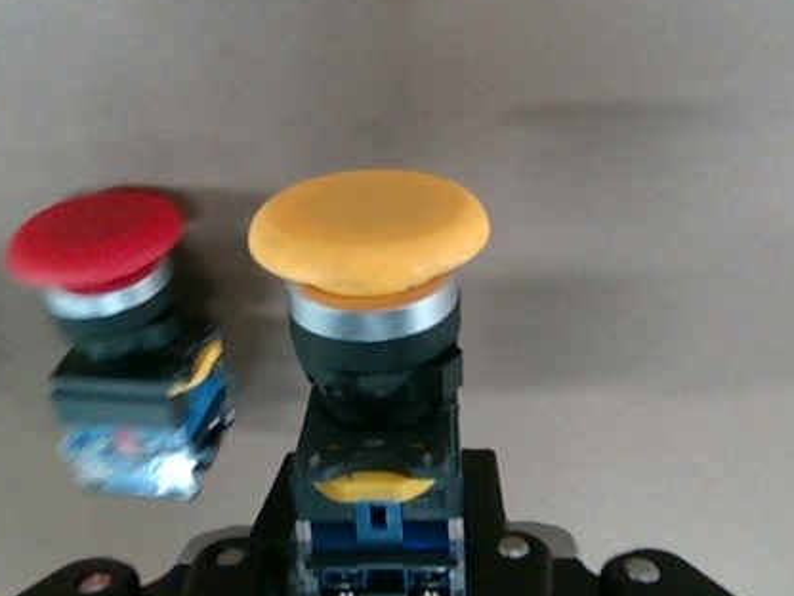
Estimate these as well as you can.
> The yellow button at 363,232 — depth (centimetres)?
around 12.1 cm
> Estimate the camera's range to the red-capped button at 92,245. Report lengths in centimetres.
around 16.7 cm
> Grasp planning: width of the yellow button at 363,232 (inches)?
around 1.6 in
